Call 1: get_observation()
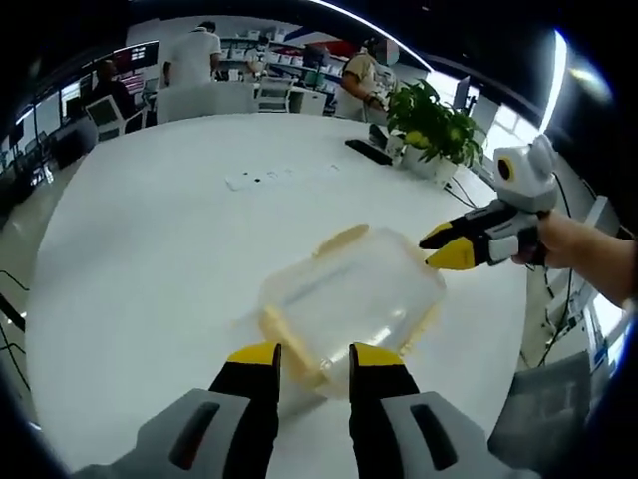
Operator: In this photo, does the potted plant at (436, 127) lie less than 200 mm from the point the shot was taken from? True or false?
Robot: False
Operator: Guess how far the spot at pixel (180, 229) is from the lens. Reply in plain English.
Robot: About 248 mm.
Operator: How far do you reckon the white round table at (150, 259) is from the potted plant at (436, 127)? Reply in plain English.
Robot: Roughly 745 mm.
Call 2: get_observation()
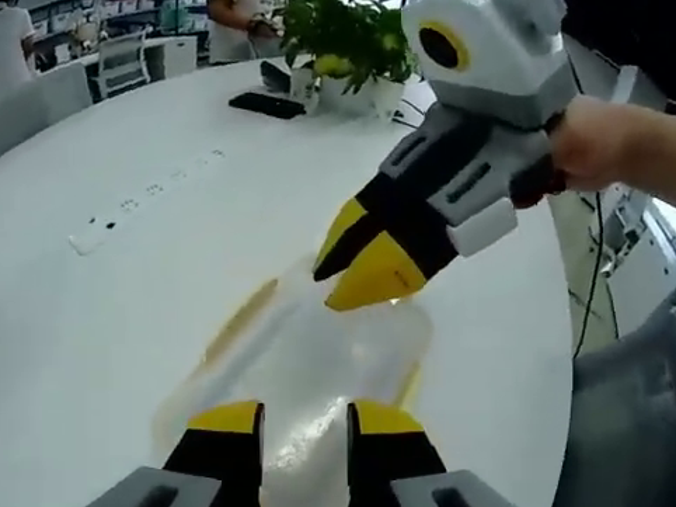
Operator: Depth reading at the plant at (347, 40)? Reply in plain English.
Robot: It's 488 mm away.
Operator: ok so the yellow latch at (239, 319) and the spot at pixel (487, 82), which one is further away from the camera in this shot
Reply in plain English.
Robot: The yellow latch at (239, 319) is further.
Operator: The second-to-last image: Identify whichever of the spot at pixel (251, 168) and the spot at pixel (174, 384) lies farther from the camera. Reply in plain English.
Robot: The more distant is the spot at pixel (251, 168).
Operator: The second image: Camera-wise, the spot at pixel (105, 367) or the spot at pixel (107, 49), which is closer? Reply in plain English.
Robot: That would be the spot at pixel (105, 367).
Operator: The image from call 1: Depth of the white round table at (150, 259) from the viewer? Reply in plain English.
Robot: Estimated at 202 mm.
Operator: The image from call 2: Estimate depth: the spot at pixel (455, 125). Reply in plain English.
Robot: Looks like 144 mm.
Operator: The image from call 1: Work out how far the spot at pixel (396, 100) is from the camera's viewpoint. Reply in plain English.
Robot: Approximately 549 mm.
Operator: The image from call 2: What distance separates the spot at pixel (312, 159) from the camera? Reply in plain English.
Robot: Approximately 452 mm.
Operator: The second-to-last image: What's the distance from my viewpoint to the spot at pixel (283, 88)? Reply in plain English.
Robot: 2359 mm.
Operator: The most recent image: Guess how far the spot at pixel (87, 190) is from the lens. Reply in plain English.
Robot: Roughly 308 mm from the viewpoint.
